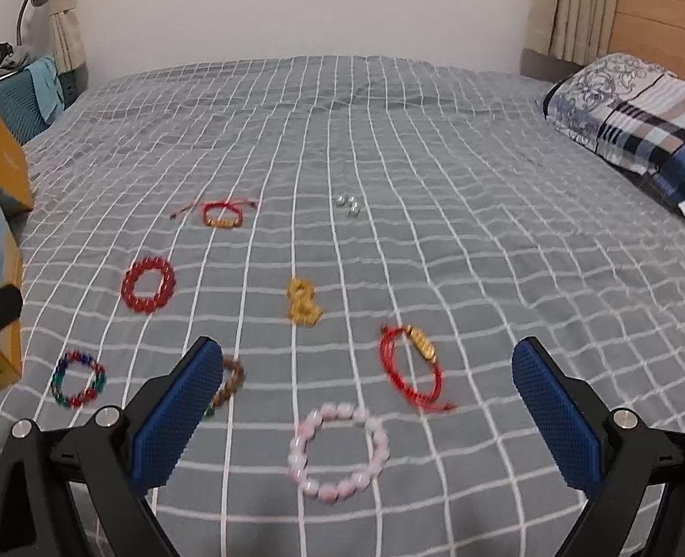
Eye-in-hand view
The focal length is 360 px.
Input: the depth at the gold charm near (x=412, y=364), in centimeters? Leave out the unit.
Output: 29.4
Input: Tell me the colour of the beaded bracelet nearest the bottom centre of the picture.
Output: Pale pink
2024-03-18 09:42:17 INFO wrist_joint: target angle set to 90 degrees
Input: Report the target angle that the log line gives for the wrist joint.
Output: The wrist joint's target angle was set to 90 degrees.
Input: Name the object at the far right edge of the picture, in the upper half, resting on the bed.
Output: A pillow
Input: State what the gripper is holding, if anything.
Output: Nothing
